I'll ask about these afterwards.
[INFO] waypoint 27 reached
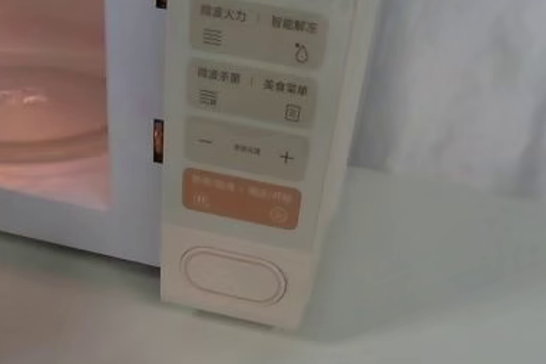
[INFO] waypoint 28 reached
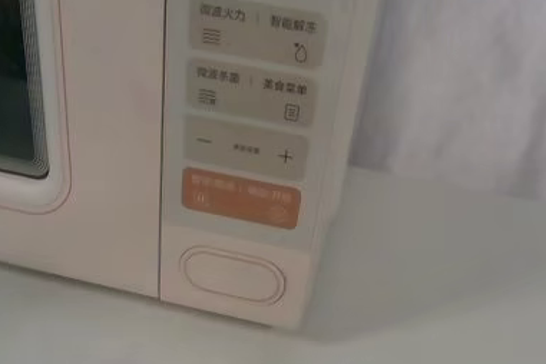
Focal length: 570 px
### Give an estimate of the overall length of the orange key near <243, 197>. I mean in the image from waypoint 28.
Approximately 2.3 inches.

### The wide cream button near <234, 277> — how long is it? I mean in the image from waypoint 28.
Approximately 2.2 inches.

